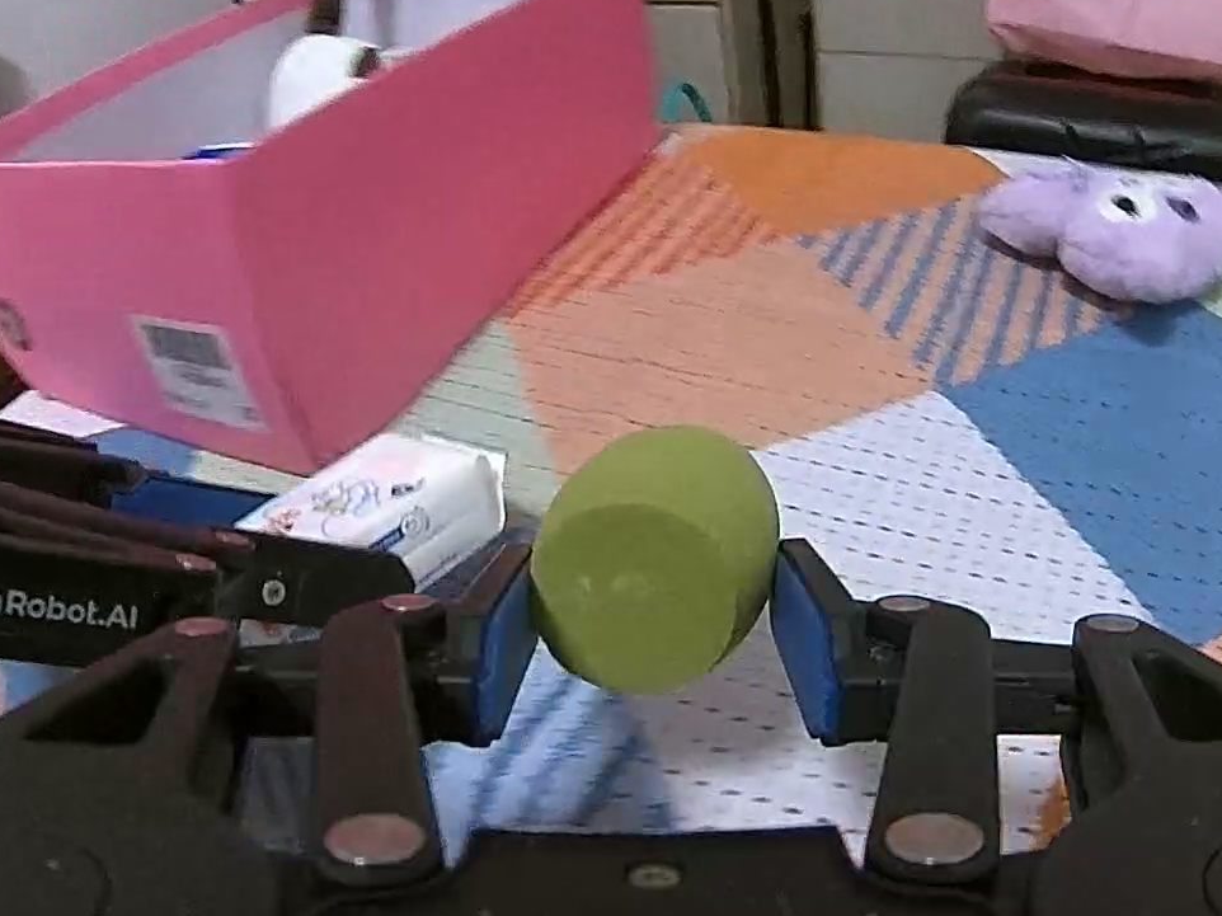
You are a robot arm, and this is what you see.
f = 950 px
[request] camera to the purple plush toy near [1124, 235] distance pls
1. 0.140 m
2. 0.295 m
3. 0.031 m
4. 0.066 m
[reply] 2
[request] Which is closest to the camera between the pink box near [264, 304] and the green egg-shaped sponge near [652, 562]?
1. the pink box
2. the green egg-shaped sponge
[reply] 2
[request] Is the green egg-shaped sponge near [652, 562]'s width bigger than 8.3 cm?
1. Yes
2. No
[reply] 2
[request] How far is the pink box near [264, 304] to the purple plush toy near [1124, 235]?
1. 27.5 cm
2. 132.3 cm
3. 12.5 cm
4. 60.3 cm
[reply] 1
